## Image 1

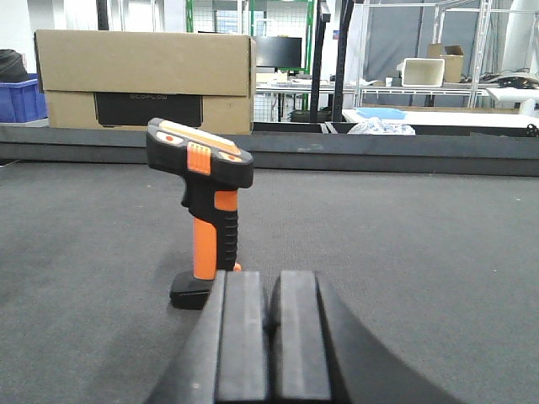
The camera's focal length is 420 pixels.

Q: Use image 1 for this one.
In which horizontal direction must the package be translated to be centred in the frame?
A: right
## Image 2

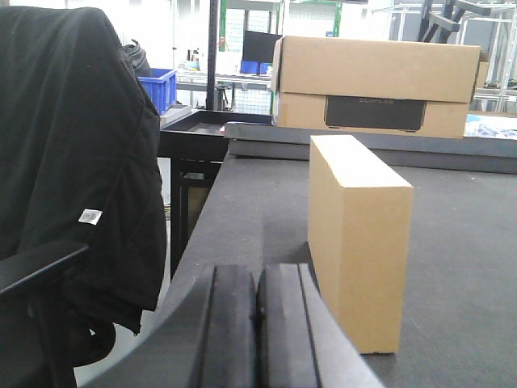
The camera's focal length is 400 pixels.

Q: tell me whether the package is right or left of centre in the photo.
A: right
